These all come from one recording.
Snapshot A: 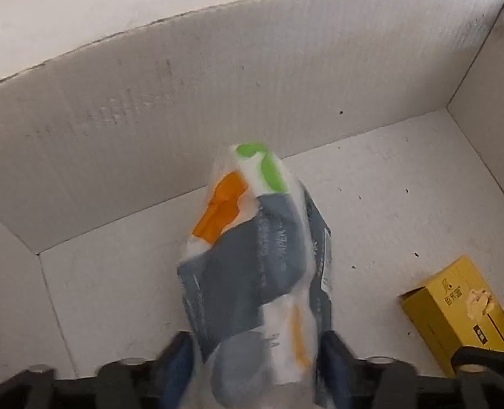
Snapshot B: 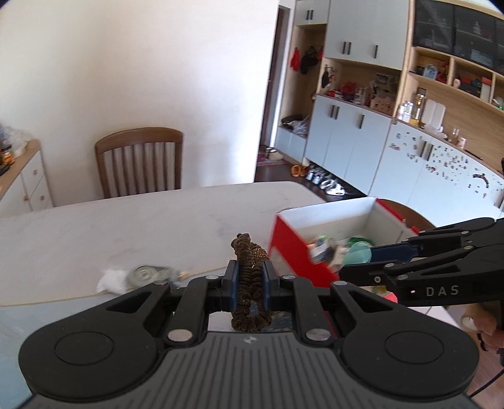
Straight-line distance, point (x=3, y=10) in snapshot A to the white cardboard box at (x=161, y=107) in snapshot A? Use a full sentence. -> Taking depth into account, point (x=3, y=10) in snapshot A and the white cardboard box at (x=161, y=107) in snapshot A are 27.5 cm apart.
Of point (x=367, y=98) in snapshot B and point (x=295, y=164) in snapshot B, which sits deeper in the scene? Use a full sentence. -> Of point (x=367, y=98) in snapshot B and point (x=295, y=164) in snapshot B, the one farther from the camera is point (x=295, y=164) in snapshot B.
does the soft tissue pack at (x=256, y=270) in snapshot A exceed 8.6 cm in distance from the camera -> Yes
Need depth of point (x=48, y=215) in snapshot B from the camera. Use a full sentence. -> The range from the camera to point (x=48, y=215) in snapshot B is 43.4 cm.
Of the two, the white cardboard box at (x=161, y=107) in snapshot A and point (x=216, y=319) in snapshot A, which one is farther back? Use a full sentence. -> Between point (x=216, y=319) in snapshot A and the white cardboard box at (x=161, y=107) in snapshot A, the one that lies farther from the camera is the white cardboard box at (x=161, y=107) in snapshot A.
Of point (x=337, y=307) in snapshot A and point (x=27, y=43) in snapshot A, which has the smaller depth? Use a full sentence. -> Of point (x=337, y=307) in snapshot A and point (x=27, y=43) in snapshot A, the camera is closer to point (x=337, y=307) in snapshot A.
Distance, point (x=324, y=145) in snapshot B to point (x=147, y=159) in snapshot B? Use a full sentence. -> A string stretched from point (x=324, y=145) in snapshot B to point (x=147, y=159) in snapshot B would measure 196.2 cm.
